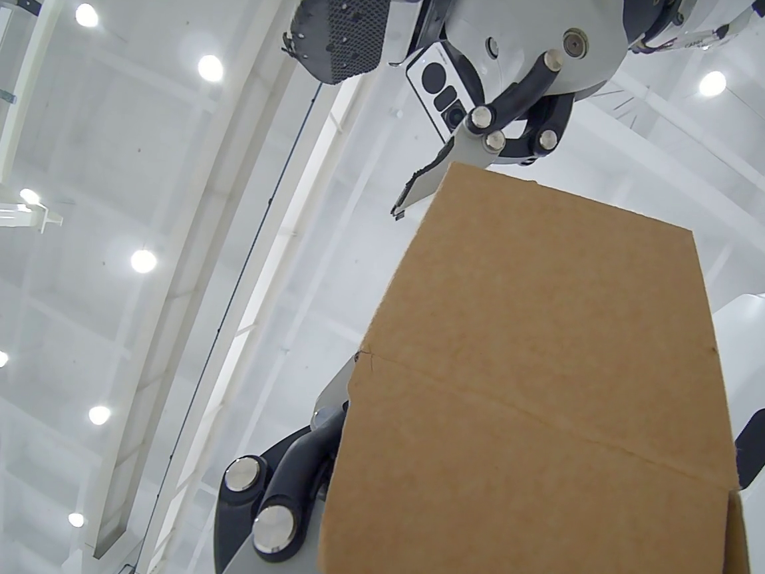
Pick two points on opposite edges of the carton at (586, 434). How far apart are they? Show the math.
Physical size ≈ 7.6 cm
Opposite edges: (349, 387), (733, 463)
Size in pixels = √((733 − 349)² + (463 − 387)²) = 391 px
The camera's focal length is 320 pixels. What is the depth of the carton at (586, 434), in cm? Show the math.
Distance = focal length × physical size / size in pixels = 320 × 7.6 / 391 = 6.2 cm
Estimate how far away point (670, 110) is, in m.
2.651
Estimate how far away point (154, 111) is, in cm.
270.8
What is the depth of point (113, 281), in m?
3.046
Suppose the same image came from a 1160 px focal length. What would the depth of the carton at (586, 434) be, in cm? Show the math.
Distance = focal length × physical size / size in pixels = 1160 × 7.6 / 391 = 22.5 cm
